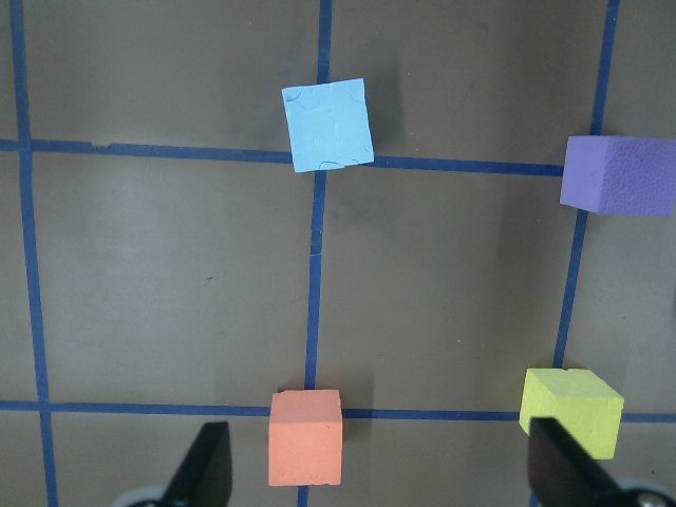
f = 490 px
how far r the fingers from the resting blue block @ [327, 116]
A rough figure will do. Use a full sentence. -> Right now, the resting blue block @ [327, 116] is 25 centimetres from the gripper tips.
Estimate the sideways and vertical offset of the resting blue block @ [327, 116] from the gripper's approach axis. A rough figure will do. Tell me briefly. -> Move the gripper 2 centimetres left and 13 centimetres up.
